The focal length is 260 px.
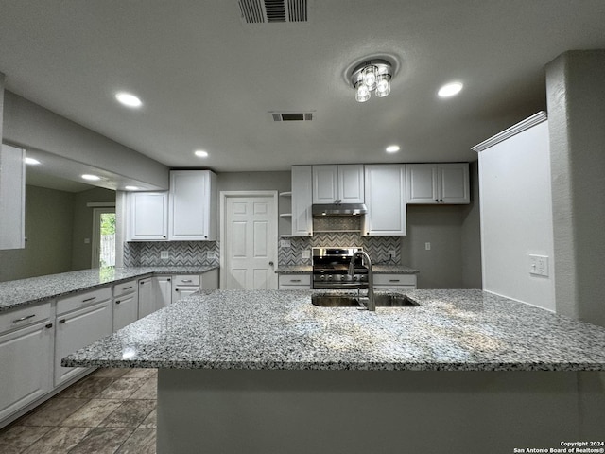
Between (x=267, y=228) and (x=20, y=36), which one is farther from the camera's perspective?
(x=267, y=228)

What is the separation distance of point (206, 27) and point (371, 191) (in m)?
2.76

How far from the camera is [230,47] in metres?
1.34

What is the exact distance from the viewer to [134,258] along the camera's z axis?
397 centimetres

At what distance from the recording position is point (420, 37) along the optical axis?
127 cm

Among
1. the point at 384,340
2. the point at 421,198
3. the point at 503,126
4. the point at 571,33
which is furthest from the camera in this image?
the point at 421,198

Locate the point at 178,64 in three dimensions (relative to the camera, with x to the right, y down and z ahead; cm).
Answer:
(-70, -91, 147)

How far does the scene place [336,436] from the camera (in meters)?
1.12

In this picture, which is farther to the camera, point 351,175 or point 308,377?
point 351,175

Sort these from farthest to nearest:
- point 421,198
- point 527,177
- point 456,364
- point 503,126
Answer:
point 421,198 > point 503,126 > point 527,177 > point 456,364

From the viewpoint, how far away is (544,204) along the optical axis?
4.89 ft

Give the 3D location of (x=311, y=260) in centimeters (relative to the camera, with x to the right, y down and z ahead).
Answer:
(13, 50, 391)

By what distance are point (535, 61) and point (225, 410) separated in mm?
2394

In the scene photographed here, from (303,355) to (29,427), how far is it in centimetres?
239

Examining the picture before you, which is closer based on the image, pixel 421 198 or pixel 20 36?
pixel 20 36

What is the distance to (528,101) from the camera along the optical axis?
1901 mm

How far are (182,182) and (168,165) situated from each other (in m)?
0.29

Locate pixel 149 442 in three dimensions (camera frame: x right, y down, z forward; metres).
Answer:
(-1.02, 1.44, 1.75)

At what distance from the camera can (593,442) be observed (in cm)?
113

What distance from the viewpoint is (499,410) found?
1.11m

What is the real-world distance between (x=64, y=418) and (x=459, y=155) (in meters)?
4.61

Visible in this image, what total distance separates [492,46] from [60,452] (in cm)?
349

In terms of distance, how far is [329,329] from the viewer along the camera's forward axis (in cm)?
119
